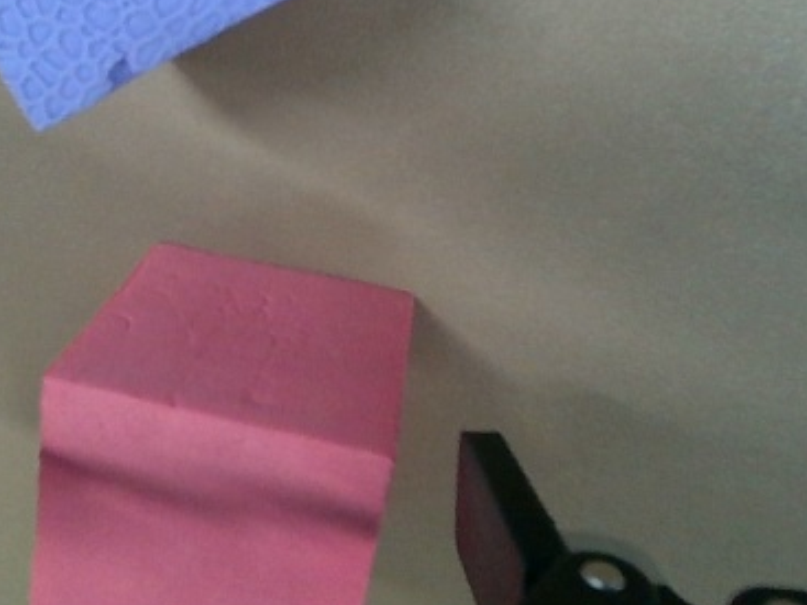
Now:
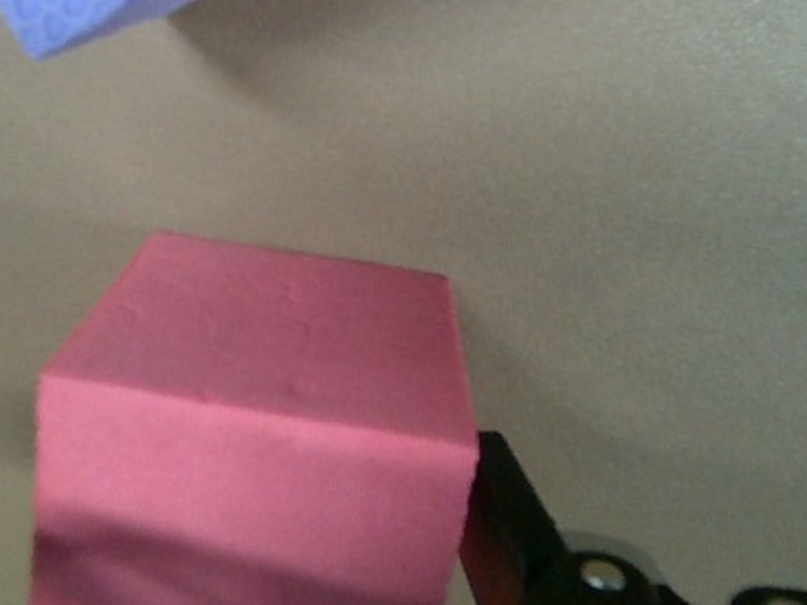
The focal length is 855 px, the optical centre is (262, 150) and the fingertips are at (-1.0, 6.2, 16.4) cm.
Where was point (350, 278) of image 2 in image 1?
[322, 292]
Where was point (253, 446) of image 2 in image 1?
[212, 445]
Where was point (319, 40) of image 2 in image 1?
[302, 84]
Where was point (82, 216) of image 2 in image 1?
[97, 225]
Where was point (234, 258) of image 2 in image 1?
[222, 270]
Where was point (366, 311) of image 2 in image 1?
[329, 325]
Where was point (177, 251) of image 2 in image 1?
[173, 263]
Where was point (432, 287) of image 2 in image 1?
[395, 303]
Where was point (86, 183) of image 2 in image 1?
[101, 198]
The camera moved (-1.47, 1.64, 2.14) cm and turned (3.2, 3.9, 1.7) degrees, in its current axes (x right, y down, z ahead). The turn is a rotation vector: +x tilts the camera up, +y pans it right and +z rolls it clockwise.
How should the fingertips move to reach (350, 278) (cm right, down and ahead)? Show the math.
Same point in image 1: (322, 292)
Lens distortion: small
Without the rotation = (322, 292) rotated by (-3.2, -3.9, -1.7) degrees = (269, 340)
Disparity in x = 269 − 350 = -81 px
Pixels from centre = 269 − 262 = 7 px
Depth = (focal length × move right − pixels from centre × move ahead) / disparity = (855 × (-1.47) − 7 × 2.14) / (-81) = (-1256.85 − 14.98) / (-81) = -1271.83 / (-81) = 15.7 cm
Right of the camera = (x − centre x) × depth / focal length = (350 − 262) × 15.7 / 855 = 1.6 cm
Down from the camera = (y − centre y) × depth / focal length = (278 − 150) × 15.7 / 855 = 2.4 cm
Offset = (right, down, depth) − fingertips = (1.6, 2.4, 15.7) − (-1.0, 6.2, 16.4) = (2.6, -3.8, -0.7) cm
Between the fingers? no
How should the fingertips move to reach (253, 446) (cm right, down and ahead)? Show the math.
Same point in image 1: (212, 445)
Lens distortion: small
Without the rotation = (212, 445) rotated by (-3.2, -3.9, -1.7) degrees = (161, 504)
Disparity in x = 161 − 253 = -92 px
Pixels from centre = 161 − 262 = -101 px
Depth = (focal length × move right − pixels from centre × move ahead) / disparity = (855 × (-1.47) − (-101) × 2.14) / (-92) = (-1256.85 − (-216.14)) / (-92) = -1040.71 / (-92) = 11.3 cm
Right of the camera = (x − centre x) × depth / focal length = (253 − 262) × 11.3 / 855 = -0.1 cm
Down from the camera = (y − centre y) × depth / focal length = (446 − 150) × 11.3 / 855 = 3.9 cm
Offset = (right, down, depth) − fingertips = (-0.1, 3.9, 11.3) − (-1.0, 6.2, 16.4) = (0.9, -2.3, -5.1) cm
Between the fingers? no
